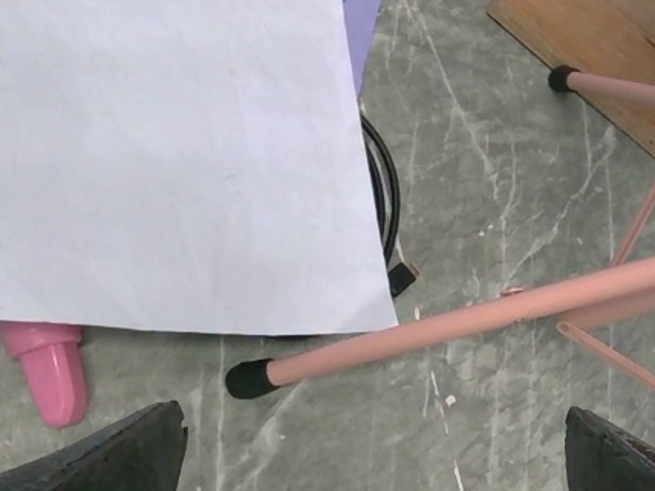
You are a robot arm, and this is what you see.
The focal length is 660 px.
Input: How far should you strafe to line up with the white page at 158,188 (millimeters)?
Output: left 111 millimeters
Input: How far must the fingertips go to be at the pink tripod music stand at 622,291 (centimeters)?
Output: 16.8 centimeters
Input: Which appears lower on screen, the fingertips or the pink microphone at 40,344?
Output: the fingertips
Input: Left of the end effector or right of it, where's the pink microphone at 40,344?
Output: left
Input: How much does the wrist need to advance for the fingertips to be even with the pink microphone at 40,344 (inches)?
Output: 4.0 inches
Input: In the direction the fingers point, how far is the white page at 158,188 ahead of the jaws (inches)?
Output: 6.9 inches
